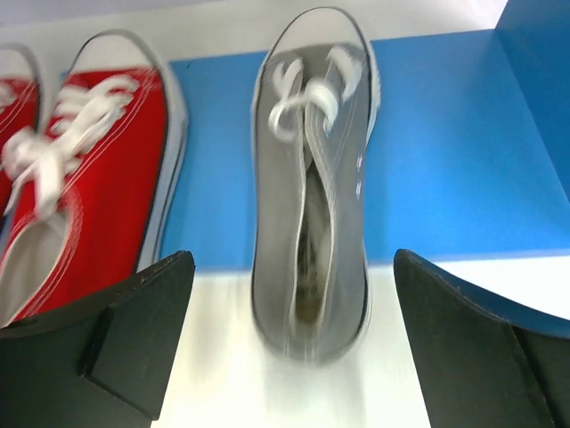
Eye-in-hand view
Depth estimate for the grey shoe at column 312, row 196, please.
Roughly 0.164m
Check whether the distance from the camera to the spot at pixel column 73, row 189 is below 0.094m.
No
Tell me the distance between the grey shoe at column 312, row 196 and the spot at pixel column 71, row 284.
Roughly 0.122m
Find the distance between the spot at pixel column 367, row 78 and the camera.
Roughly 0.215m
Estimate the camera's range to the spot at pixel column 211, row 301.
Roughly 0.224m
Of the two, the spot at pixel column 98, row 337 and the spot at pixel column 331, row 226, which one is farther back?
The spot at pixel column 331, row 226
